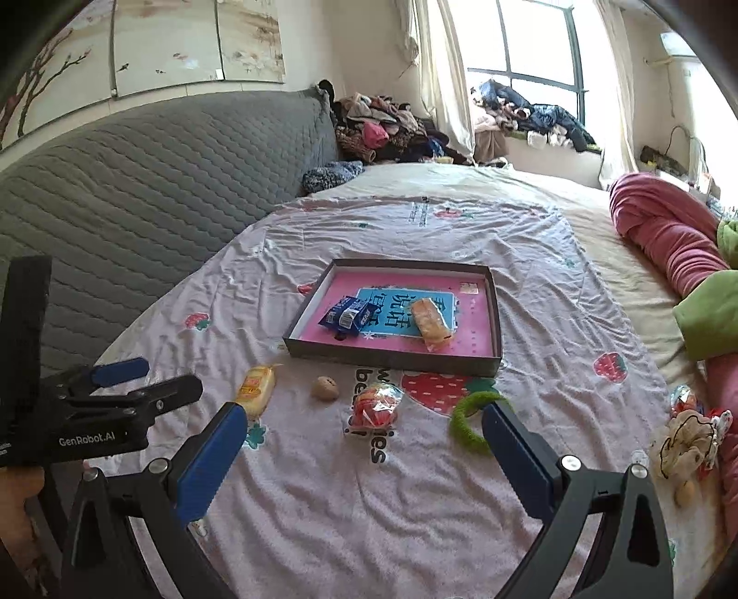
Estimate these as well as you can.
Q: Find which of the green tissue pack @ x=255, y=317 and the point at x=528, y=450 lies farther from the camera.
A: Not in frame.
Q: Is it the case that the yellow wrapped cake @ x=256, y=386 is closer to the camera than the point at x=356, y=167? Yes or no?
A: Yes.
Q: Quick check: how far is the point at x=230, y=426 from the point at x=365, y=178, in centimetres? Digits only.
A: 144.3
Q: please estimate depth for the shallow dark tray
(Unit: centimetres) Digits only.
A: 37.0
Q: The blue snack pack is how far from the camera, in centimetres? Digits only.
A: 43.0
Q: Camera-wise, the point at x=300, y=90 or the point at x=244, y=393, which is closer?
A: point at x=244, y=393
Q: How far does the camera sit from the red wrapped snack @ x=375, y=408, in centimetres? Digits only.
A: 27.7
